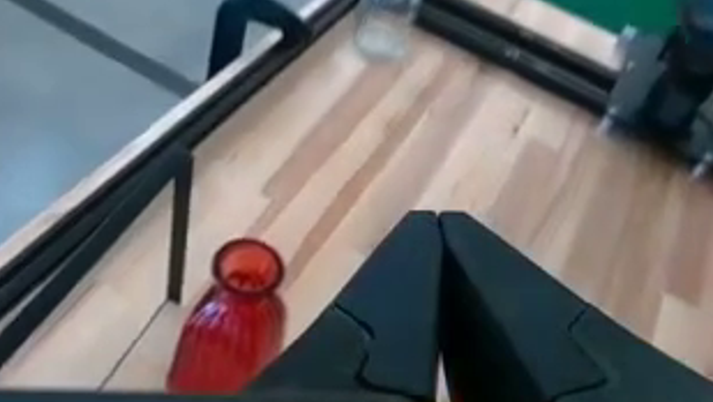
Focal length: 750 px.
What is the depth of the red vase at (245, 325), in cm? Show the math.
Physical size ~ 4.9 cm
Opposite edges: (195, 310), (281, 337)
Size in pixels = sqrt((281 - 195)**2 + (337 - 310)**2) = 90 px
Distance = focal length * physical size / size in pixels = 750 * 4.9 / 90 = 40.8 cm
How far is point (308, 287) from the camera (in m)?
0.567
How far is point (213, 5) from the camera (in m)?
2.264
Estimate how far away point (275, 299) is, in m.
0.397
